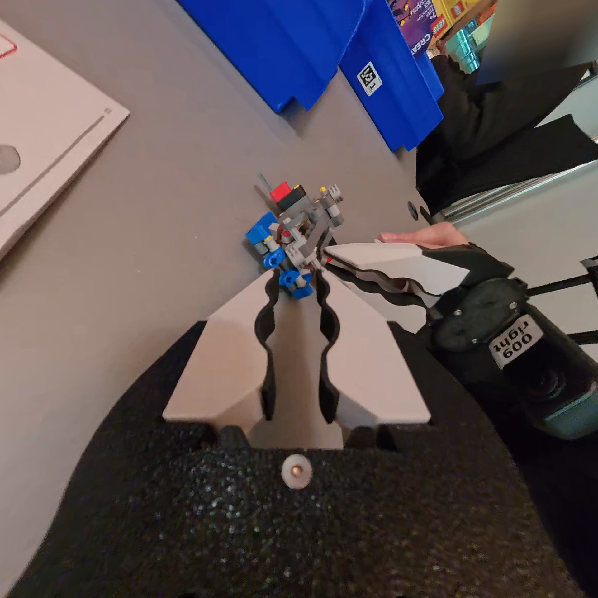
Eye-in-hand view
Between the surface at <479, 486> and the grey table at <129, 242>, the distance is 16.0 cm.
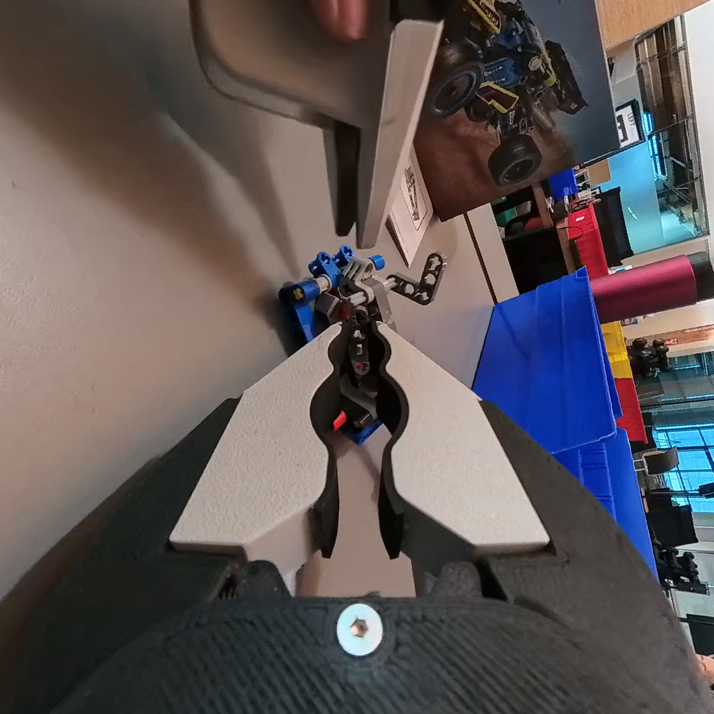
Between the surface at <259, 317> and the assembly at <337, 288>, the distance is 3.4 cm.
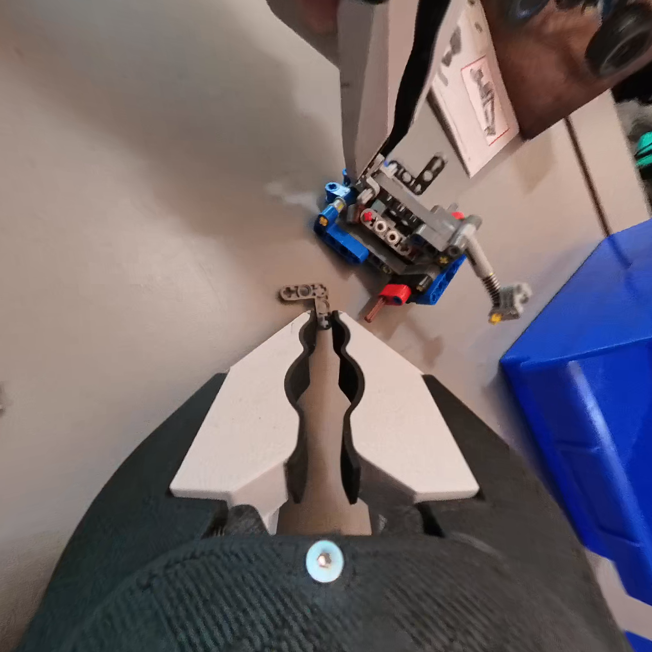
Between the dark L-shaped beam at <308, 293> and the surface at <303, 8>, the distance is 10.0 cm.
